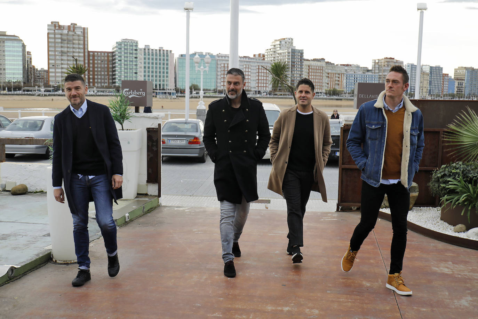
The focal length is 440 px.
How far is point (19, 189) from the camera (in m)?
7.785
